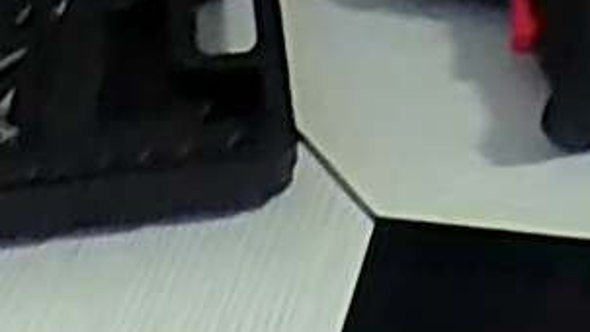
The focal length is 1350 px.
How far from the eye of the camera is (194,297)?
49.2 centimetres

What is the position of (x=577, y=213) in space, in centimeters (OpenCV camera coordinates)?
(10.1, 1.7, 48.0)

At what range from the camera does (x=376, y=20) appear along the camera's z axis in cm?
59.1

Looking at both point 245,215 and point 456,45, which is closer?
point 245,215

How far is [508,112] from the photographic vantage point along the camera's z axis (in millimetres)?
532

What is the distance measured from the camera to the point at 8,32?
60.5 centimetres

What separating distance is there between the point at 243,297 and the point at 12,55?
17.6 centimetres

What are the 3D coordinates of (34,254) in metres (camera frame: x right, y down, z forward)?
(-0.097, 0.033, 0.509)

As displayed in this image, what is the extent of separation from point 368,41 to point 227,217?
0.379 ft

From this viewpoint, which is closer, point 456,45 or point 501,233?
point 501,233

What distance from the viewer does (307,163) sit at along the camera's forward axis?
52.2cm

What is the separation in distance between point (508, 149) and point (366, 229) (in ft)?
0.22

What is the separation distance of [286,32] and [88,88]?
0.284 ft

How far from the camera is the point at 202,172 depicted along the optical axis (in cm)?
50.8

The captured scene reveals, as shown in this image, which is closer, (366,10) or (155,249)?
(155,249)

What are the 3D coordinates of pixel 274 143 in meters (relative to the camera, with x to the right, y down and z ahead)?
(-0.008, -0.008, 0.510)

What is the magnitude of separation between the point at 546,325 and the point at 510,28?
0.404ft

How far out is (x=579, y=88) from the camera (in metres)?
0.50

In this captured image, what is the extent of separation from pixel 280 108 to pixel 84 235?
8.8 cm

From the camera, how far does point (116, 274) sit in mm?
503

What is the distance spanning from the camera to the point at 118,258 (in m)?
0.51
